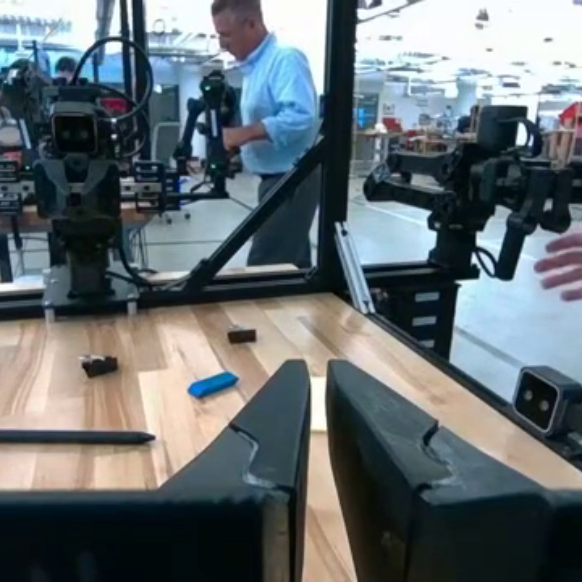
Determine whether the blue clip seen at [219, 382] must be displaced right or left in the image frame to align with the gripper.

right

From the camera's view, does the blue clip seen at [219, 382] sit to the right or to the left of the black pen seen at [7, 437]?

right

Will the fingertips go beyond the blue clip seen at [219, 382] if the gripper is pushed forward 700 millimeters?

yep

